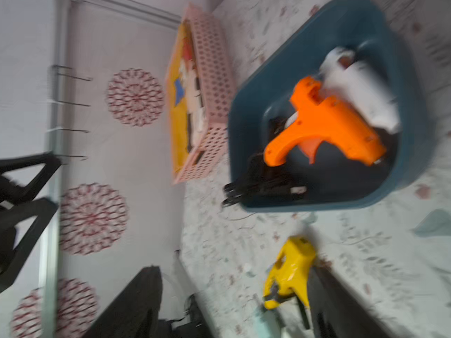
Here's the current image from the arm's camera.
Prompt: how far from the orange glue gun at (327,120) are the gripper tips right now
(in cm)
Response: 17.5 centimeters

